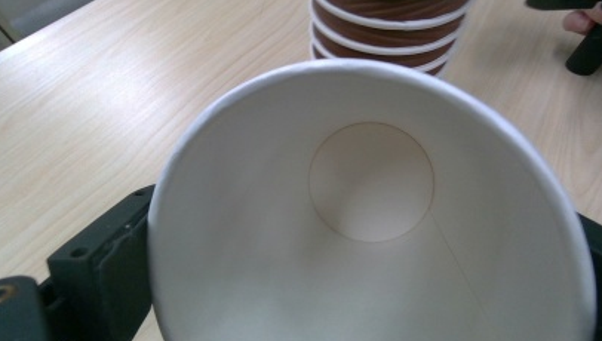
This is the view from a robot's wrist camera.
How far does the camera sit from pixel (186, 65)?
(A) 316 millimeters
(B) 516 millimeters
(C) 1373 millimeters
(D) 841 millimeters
A
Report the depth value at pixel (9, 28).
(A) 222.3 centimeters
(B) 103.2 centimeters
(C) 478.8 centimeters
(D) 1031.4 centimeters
B
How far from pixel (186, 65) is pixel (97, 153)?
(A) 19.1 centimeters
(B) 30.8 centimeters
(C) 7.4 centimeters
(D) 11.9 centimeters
D
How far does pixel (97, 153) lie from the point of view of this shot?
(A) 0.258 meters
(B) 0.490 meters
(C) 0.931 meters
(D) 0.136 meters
A
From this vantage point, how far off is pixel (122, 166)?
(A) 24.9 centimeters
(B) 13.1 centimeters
A
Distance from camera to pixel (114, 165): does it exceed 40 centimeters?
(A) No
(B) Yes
A
